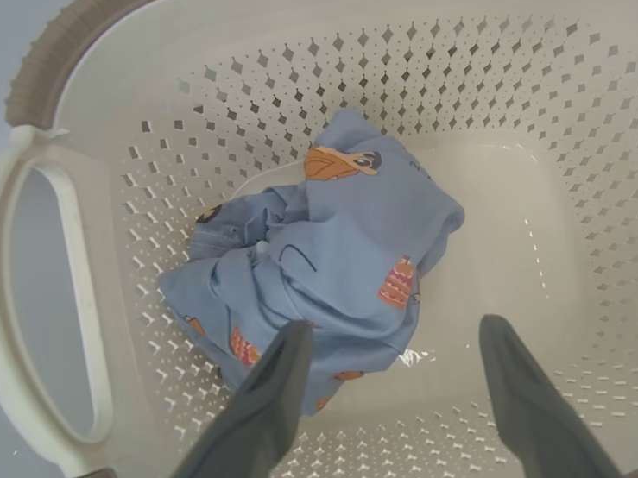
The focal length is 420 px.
estimated depth of point (524, 141) (cm)	26.3
more remote of point (107, 336) and point (434, 417)	point (434, 417)
point (511, 189) to point (550, 311) dist (cm)	8.7
point (511, 189) range from camera (cm)	27.2
far object point (358, 465) vs point (39, 264)	point (39, 264)
